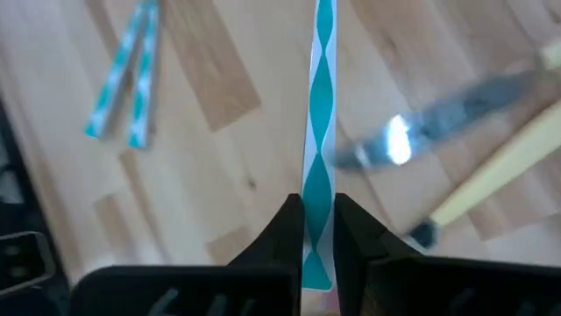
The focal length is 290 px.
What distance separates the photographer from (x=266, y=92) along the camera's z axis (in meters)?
0.21

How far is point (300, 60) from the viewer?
0.20m

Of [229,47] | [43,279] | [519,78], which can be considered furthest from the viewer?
[43,279]

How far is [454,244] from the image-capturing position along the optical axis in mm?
173

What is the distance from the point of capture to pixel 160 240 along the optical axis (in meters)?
0.23

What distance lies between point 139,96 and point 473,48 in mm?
240

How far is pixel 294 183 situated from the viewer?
200mm

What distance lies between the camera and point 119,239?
239mm

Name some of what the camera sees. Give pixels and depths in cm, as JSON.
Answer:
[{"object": "yellow-handled knife", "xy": [450, 116], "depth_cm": 17.4}]

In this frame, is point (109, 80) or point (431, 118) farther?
point (109, 80)

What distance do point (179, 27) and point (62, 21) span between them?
0.413 feet

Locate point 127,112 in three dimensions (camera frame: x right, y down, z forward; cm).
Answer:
(-13.1, -4.0, 23.7)

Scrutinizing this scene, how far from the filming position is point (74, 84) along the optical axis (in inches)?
10.00

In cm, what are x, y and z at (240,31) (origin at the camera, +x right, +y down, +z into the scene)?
(-3.2, -9.7, 21.2)

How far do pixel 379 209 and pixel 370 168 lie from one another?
0.088ft

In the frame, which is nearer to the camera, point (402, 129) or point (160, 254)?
point (402, 129)

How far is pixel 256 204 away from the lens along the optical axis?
207 mm

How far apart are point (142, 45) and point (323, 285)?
23.7cm
